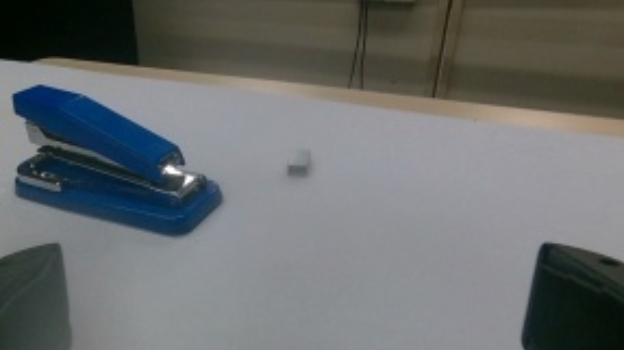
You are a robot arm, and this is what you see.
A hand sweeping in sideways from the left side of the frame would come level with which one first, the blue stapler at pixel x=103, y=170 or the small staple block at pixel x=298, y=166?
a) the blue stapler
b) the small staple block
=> a
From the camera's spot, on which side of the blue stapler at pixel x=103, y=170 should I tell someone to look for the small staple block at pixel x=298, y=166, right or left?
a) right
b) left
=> a
